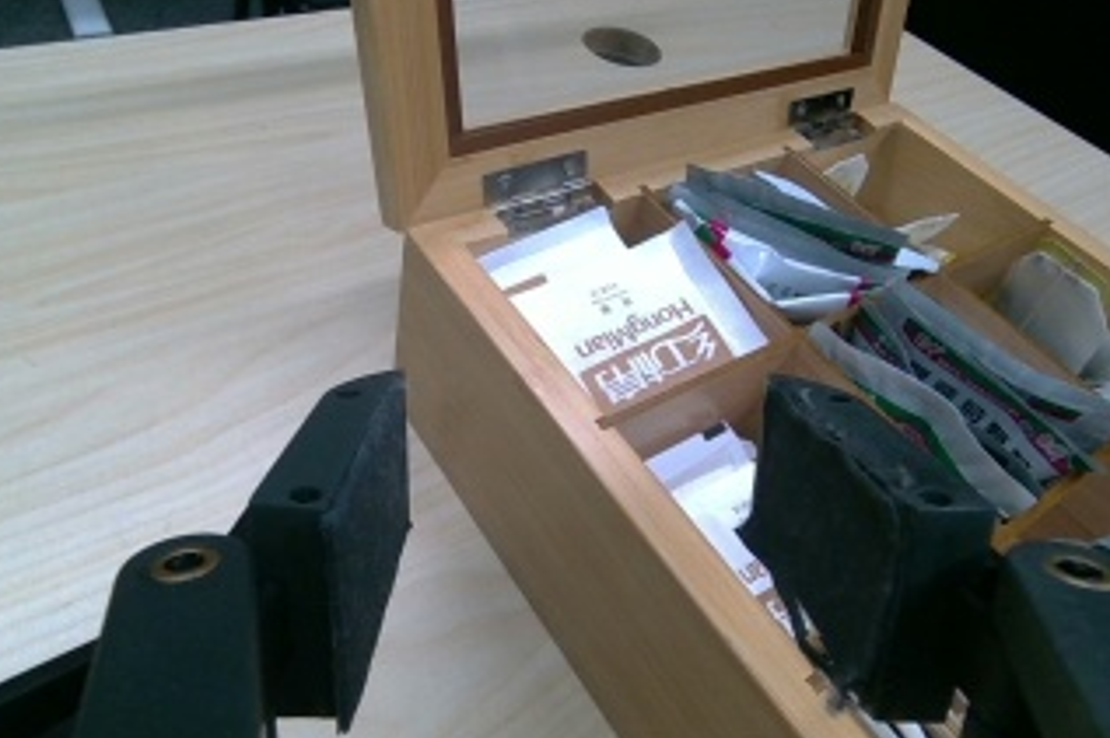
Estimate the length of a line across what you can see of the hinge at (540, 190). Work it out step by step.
Actual size ≈ 2.0 cm
Edges: (533, 162), (549, 227)
Apparent size = √((549 - 533)² + (227 - 162)²) = 67 px
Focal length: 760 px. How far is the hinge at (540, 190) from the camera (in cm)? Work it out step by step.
Depth = focal length · actual size / apparent size = 760 · 2.0 / 67 = 22.7 cm
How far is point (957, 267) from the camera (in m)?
0.244
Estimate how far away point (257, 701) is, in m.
0.053
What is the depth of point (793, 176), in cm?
27.1
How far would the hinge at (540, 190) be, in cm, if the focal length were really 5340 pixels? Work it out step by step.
Depth = focal length · actual size / apparent size = 5340 · 2.0 / 67 = 159.4 cm
